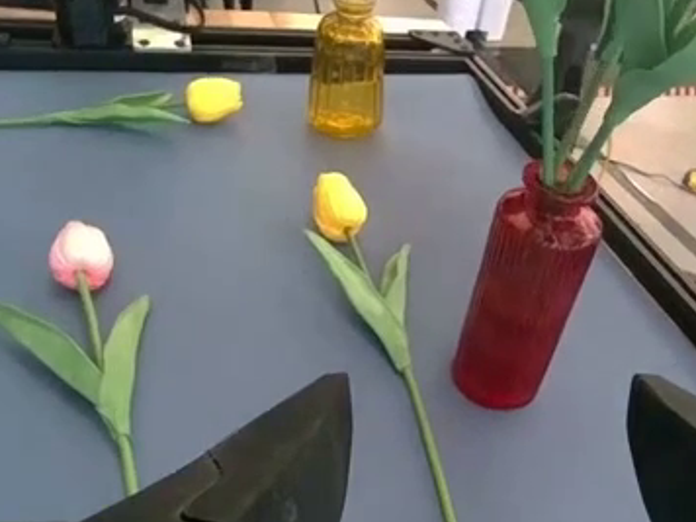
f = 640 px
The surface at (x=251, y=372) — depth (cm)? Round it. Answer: 35 cm
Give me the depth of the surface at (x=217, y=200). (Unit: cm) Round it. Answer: 47 cm
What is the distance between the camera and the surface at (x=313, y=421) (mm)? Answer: 83 mm
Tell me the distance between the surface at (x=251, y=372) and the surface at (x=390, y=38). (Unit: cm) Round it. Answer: 50 cm
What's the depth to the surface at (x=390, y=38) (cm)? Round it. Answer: 72 cm
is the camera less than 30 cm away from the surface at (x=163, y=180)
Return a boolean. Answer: false
